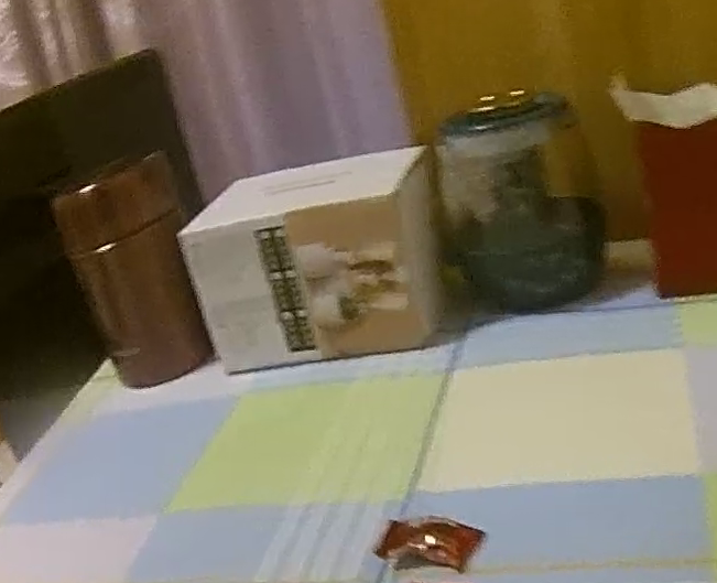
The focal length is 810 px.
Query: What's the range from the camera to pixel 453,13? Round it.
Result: It's 70 centimetres away.
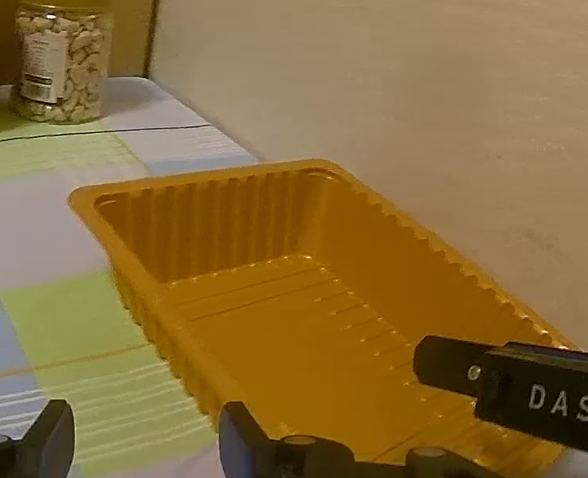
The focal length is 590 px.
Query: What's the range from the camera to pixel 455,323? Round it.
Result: It's 37 centimetres away.
